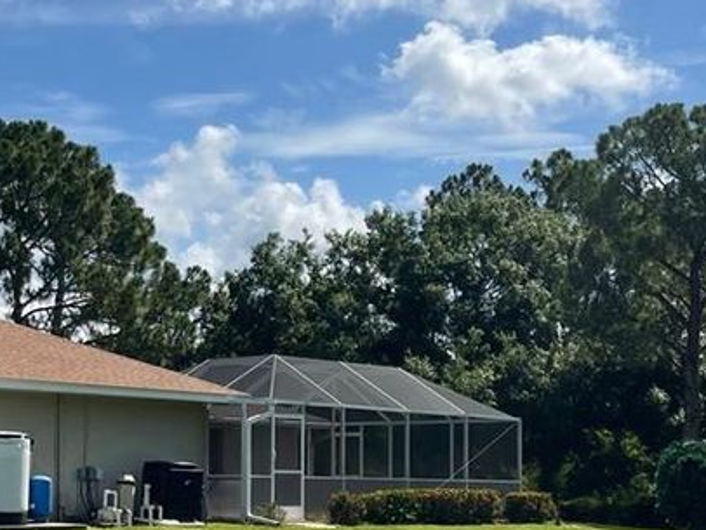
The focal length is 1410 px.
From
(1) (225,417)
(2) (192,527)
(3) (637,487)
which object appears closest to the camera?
(2) (192,527)

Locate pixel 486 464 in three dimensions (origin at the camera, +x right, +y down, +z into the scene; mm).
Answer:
(3328, 5039, 35735)

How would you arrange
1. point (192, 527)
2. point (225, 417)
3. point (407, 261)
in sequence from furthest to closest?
1. point (407, 261)
2. point (225, 417)
3. point (192, 527)

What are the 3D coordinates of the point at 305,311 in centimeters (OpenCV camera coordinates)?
(-175, 172, 5154)

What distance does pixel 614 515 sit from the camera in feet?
134

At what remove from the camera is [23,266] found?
4963 cm

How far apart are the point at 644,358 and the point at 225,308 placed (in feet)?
50.7

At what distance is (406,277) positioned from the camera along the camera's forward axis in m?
51.7

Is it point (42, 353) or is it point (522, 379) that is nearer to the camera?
point (42, 353)

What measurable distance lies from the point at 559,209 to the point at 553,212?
0.76 m

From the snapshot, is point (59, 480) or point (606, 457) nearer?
point (59, 480)

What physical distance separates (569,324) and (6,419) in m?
28.6

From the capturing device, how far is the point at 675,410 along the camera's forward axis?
4795cm

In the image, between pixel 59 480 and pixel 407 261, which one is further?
pixel 407 261

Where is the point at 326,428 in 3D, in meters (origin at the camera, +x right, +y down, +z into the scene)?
(-0.61, 3.75, 32.29)

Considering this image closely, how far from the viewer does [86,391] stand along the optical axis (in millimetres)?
24104

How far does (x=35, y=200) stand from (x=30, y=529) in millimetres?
29985

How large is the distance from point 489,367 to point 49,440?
85.3 feet

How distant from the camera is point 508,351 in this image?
49.0 metres

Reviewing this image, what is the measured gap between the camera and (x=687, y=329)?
47.5m

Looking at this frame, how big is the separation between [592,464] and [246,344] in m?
13.8

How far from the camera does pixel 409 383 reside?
120ft

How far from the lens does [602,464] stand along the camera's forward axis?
45.0m
